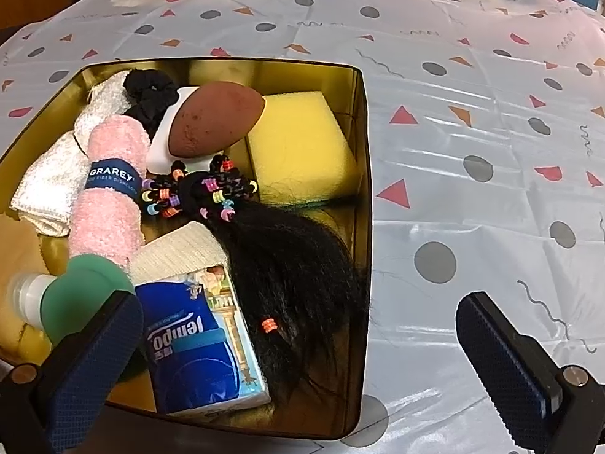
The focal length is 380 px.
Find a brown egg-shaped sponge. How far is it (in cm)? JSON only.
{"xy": [221, 112], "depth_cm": 24.2}
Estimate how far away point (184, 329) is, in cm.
16.8
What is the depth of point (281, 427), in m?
0.17
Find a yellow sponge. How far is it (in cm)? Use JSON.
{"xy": [303, 159], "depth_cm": 25.7}
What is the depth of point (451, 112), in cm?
36.3
